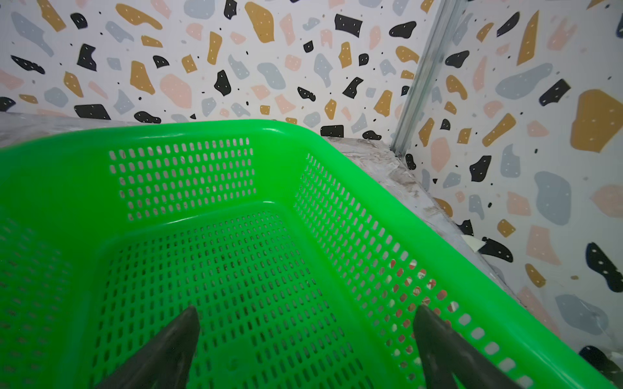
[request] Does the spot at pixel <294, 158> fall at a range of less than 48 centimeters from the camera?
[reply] yes
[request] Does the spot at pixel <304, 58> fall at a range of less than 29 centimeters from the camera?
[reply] no
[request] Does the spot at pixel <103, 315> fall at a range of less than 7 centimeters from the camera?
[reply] no
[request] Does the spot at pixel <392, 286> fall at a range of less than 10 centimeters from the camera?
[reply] no
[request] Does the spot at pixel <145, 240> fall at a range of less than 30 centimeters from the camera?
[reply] yes
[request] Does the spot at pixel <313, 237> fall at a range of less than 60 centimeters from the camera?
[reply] yes
